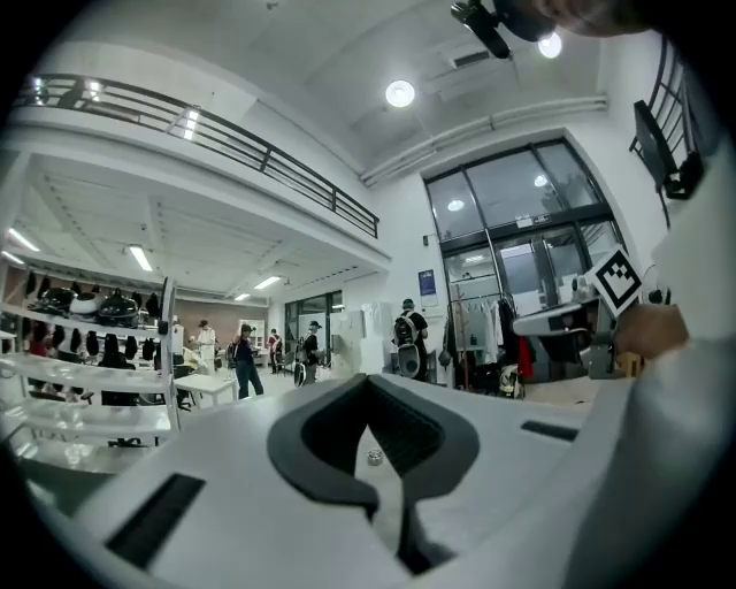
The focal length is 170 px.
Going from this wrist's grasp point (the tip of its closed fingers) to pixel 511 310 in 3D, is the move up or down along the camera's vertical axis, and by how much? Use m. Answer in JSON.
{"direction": "down", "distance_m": 0.221}

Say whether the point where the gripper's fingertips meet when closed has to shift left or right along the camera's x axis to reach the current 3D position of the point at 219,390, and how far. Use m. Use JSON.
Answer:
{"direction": "left", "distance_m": 1.816}

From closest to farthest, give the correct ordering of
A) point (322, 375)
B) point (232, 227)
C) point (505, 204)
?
point (232, 227) < point (505, 204) < point (322, 375)

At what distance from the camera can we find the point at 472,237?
2942mm

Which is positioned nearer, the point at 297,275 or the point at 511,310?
the point at 511,310

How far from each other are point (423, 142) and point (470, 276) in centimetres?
297.1

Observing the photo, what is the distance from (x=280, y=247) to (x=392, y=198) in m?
2.831

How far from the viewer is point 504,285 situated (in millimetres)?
2559

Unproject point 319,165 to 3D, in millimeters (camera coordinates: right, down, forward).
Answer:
(-906, -2429, 2845)

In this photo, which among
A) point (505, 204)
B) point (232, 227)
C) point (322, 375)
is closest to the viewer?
point (232, 227)

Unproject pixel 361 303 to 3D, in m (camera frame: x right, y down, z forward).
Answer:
(-0.109, 0.278, 4.022)

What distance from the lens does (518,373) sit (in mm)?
1852

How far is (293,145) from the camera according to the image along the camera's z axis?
7.813 feet

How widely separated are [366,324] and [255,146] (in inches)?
138.35

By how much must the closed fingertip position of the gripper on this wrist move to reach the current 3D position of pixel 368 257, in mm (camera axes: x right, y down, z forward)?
(32, -668, 2966)

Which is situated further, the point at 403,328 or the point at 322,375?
the point at 322,375

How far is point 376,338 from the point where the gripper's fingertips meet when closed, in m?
3.048

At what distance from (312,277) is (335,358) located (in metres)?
2.287

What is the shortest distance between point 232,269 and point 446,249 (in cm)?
475.3

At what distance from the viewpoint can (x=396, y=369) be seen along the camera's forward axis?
295.5cm

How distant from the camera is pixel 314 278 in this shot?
4792 mm

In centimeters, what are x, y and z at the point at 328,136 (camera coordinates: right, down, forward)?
(-77.7, -317.9, 281.0)

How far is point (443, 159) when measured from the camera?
312.2cm

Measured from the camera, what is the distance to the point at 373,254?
10.515ft

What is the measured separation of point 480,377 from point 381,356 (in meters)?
1.685

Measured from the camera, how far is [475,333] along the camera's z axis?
99.95 inches

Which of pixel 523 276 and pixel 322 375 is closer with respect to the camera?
pixel 523 276
